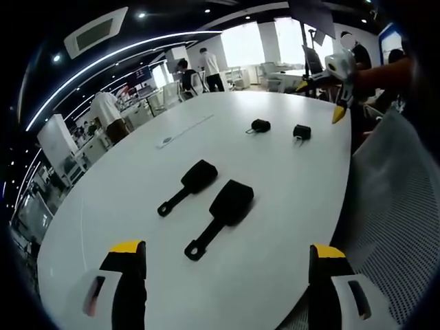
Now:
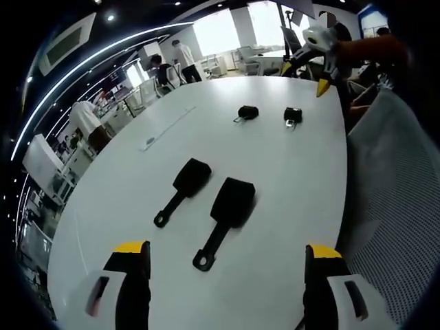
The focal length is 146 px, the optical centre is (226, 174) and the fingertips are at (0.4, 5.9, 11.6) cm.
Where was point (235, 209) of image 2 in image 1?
[232, 208]
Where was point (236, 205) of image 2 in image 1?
[234, 204]
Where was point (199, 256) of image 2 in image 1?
[192, 246]
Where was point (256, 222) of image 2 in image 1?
[252, 223]
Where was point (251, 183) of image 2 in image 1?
[250, 187]
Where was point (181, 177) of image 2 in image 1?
[189, 174]
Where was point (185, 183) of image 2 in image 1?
[192, 180]
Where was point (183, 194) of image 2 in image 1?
[189, 190]
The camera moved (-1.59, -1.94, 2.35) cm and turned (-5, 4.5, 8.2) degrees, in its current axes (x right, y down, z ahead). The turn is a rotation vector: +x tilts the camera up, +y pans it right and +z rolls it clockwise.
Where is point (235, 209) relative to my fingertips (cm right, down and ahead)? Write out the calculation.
In image 1: (232, 208)
Lens distortion: small
Corrected for the turn = (232, 208) rotated by (5, -4.5, -8.2) degrees = (224, 194)
Shift in y = 194 − 209 = -15 px
Pixels from centre = 194 − 174 = 20 px
Depth = (focal length × move down − pixels from centre × move ahead) ÷ shift = (146 × (-1.94) − 20 × 2.35) ÷ (-15) = (-283.24 − 47) ÷ (-15) = -330.24 ÷ (-15) = 22.0 cm
Right of the camera = (x − centre x) × depth ÷ focal length = (235 − 226) × 22.0 ÷ 146 = 1.4 cm
Down from the camera = (y − centre y) × depth ÷ focal length = (209 − 174) × 22.0 ÷ 146 = 5.3 cm
Offset = (right, down, depth) − fingertips = (1.4, 5.3, 22.0) − (0.4, 5.9, 11.6) = (1.0, -0.6, 10.4) cm
If I closed now, would that point be between the fingertips? no
